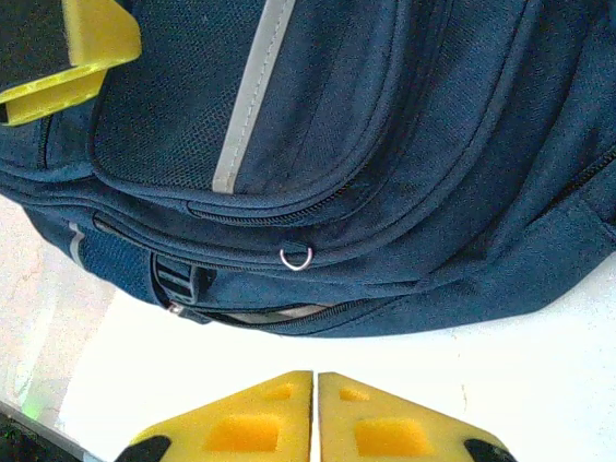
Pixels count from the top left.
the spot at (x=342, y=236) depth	160 mm
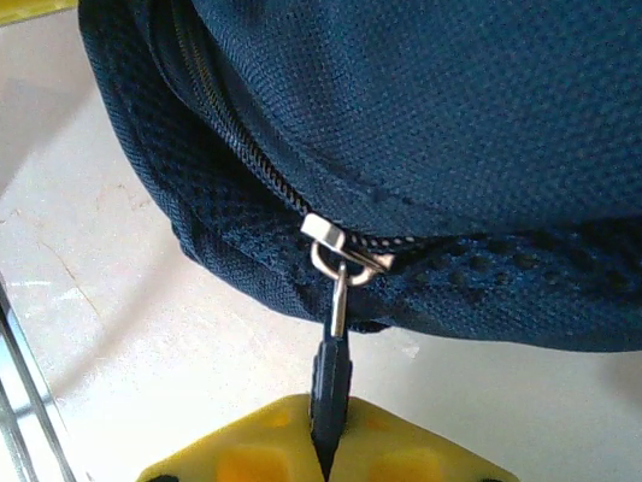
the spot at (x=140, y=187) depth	170 mm
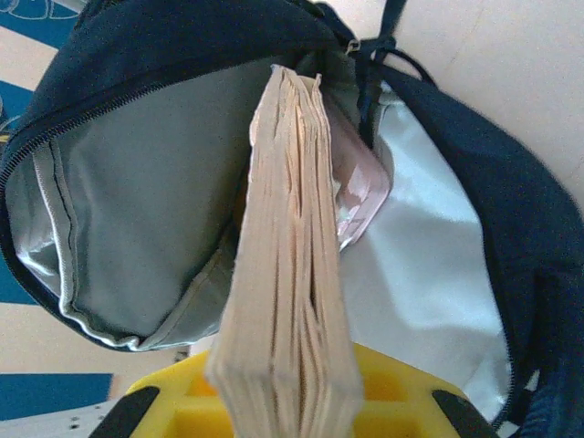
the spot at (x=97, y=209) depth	202 mm
